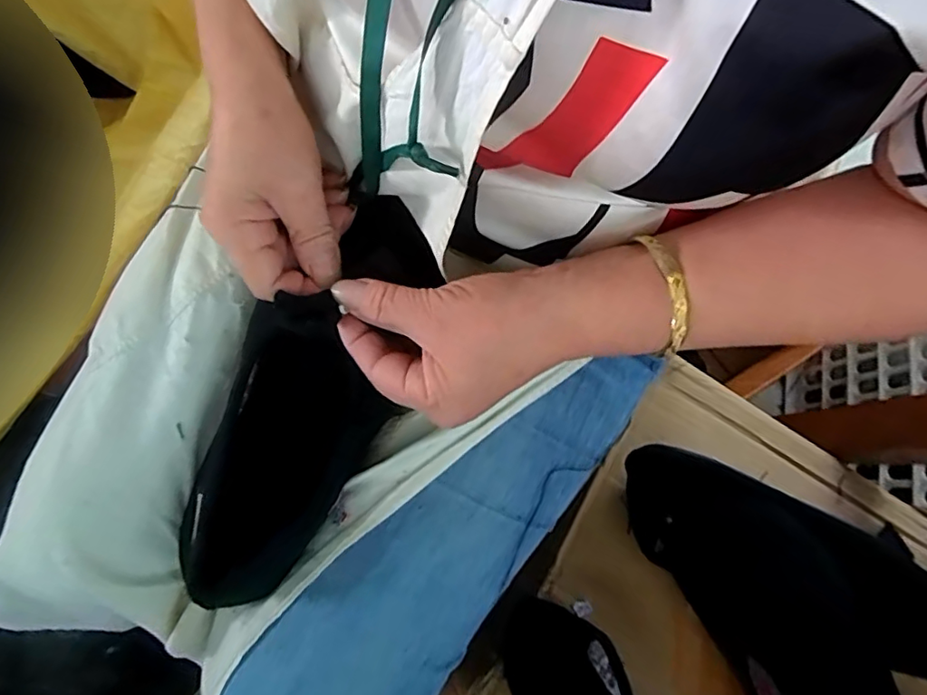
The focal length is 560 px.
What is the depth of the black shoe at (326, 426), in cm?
31.8
